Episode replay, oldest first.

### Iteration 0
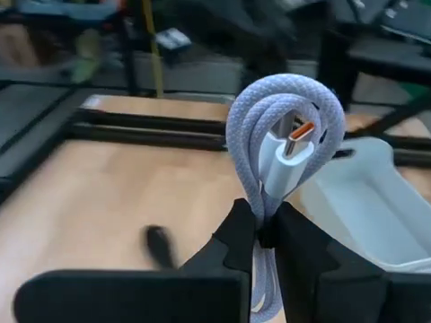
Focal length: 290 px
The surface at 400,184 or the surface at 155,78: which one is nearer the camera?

surface at 400,184

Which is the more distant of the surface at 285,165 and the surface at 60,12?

surface at 60,12


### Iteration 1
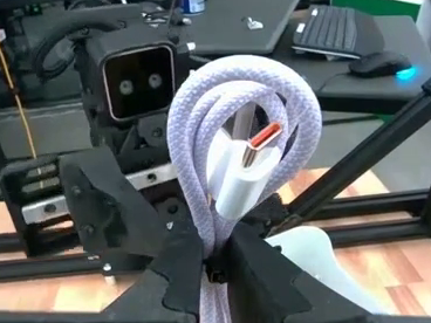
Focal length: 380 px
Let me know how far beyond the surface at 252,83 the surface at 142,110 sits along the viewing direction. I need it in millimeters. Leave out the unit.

152

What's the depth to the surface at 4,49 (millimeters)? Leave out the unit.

2101

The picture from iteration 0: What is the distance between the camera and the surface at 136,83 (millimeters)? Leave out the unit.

2240

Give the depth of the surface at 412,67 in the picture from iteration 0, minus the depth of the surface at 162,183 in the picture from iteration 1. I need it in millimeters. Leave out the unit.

455

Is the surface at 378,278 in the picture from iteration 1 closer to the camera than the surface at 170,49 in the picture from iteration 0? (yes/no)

no

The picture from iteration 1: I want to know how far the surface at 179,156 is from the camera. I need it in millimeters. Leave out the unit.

88

